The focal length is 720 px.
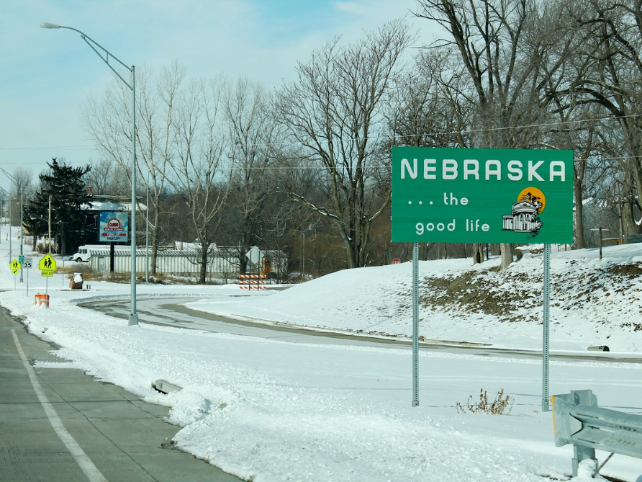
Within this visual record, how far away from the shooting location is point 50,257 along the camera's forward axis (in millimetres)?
35003

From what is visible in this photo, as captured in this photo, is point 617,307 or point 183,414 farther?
point 617,307

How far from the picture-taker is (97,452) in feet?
24.9

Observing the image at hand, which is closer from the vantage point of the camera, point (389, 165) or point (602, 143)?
point (602, 143)

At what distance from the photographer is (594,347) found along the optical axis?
24745 mm

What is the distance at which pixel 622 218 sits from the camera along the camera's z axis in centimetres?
6080

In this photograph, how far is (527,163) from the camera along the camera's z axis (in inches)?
410

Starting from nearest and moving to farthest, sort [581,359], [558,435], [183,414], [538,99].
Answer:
[558,435], [183,414], [581,359], [538,99]

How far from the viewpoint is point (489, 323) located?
2999 cm

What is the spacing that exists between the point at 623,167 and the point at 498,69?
31.7ft

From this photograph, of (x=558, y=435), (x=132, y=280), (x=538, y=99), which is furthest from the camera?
(x=538, y=99)

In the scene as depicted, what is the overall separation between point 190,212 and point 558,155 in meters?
66.5

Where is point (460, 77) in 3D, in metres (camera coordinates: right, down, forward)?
(7.49, -8.79, 38.70)

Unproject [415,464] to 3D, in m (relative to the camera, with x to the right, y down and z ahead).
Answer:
(0.87, 2.06, 6.63)

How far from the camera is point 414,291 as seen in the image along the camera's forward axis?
9.70 metres

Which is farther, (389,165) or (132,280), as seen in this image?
(389,165)

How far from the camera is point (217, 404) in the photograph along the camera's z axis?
31.9ft

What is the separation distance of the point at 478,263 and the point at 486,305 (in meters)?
6.52

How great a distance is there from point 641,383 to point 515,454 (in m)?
8.49

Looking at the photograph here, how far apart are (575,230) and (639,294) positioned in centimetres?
2298

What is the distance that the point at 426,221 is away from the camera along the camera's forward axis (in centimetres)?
1006

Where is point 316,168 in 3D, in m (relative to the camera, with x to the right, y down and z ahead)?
(-0.35, -5.27, 52.50)

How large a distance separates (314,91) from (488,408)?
4357 cm
